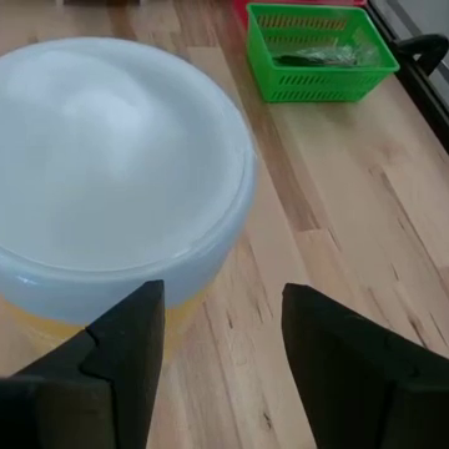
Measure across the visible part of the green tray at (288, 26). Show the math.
Real size ≈ 15.9 cm
Opposite edges: (248, 53), (391, 53)
Size in the image = 391 - 248 = 143 px
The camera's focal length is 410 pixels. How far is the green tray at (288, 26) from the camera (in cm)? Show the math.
Depth = focal length · real size / size in the image = 410 · 15.9 / 143 = 45.6 cm
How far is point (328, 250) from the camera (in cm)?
37.7
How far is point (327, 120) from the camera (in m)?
0.47
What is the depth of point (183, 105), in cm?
14.6
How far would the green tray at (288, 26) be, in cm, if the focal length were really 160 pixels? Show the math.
Depth = focal length · real size / size in the image = 160 · 15.9 / 143 = 17.8 cm
